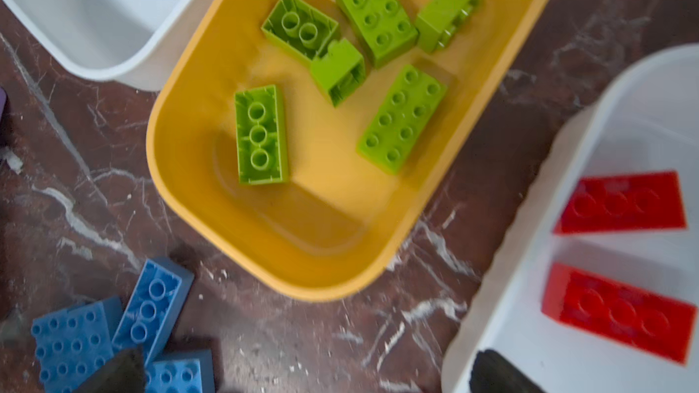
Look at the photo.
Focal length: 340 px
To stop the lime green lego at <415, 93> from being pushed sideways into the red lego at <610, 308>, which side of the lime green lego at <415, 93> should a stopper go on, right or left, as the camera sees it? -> Right.
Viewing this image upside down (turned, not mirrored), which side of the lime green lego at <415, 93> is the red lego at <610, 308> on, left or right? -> Left.
